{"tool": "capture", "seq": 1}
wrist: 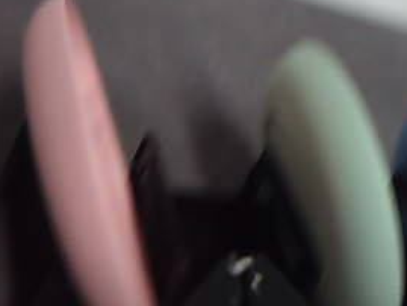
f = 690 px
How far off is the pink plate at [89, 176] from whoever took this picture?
~0.29m.
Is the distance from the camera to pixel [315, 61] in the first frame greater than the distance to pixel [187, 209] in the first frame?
No.
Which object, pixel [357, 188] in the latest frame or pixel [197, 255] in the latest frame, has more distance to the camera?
Pixel [197, 255] in the latest frame.
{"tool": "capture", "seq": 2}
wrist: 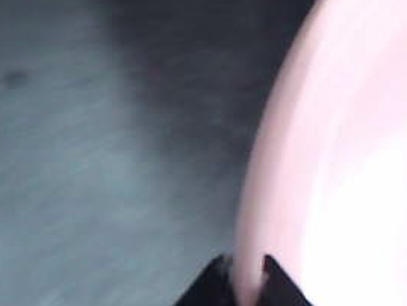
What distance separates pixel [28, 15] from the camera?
~0.22m.
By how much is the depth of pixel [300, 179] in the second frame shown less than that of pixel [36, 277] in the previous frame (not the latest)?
0.23m.
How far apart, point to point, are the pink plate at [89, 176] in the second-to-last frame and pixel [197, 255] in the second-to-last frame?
~0.21m.
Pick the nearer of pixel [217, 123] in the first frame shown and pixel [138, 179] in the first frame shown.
Pixel [138, 179] in the first frame shown.
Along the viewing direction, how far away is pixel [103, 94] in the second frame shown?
~0.23m.
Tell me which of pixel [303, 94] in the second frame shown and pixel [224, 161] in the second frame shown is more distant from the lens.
Pixel [224, 161] in the second frame shown.
